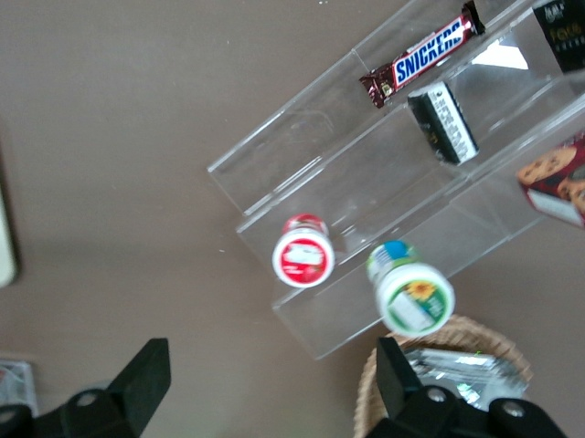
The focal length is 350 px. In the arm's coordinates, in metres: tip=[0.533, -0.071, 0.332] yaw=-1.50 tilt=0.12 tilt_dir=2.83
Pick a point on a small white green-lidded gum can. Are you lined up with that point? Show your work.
Small white green-lidded gum can: at (415, 297)
Going straight down, the gripper lands at: (295, 233)
Error right in the picture ~ 0.092 m
Error up in the picture ~ -0.032 m
Picture right, in the arm's axes = (cos(yaw), sin(yaw)) = (cos(-1.50), sin(-1.50)) = (0.071, -0.997)
Picture up, in the arm's axes = (-sin(yaw), cos(yaw)) = (0.997, 0.071)
Move = error right * picture right + error up * picture up = 0.092 * (0.071, -0.997) + (-0.032) * (0.997, 0.071) = (-0.025, -0.094) m
New position = tip + move = (0.533, -0.071) + (-0.025, -0.094) = (0.508, -0.165) m
Length of the move = sqrt((-0.025)**2 + (-0.094)**2) = 0.097 m
Lined up (within 0.02 m)? 0.097 >= 0.02, so no
